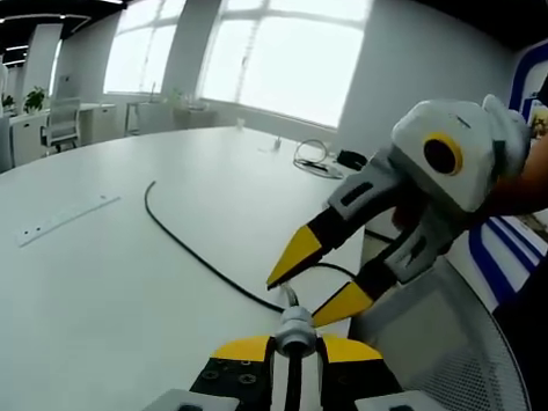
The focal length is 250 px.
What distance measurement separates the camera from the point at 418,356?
0.684 feet

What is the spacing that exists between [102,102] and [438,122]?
17.577 feet

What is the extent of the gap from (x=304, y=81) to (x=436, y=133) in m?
2.518

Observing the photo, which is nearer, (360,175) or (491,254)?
(360,175)

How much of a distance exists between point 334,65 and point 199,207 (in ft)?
7.286

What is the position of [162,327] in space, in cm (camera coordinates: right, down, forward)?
(-14.6, 15.1, 26.3)

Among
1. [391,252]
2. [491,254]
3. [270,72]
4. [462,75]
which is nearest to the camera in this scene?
[391,252]

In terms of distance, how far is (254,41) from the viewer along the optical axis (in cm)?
236.3

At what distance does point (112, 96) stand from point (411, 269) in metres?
5.013

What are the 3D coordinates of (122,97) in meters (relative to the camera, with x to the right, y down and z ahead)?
(-2.666, -1.925, 3.391)

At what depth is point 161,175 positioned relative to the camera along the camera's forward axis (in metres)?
0.724

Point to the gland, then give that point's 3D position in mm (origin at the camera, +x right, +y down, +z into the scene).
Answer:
[293,327], at (9, 59, 109)

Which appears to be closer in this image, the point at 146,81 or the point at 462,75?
the point at 462,75

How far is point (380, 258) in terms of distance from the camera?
15.0 centimetres

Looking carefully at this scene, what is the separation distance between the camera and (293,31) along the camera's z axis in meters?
2.157

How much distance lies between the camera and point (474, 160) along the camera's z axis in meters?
0.099

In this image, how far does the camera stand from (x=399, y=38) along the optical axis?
5.584 feet

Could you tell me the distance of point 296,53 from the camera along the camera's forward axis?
2232mm
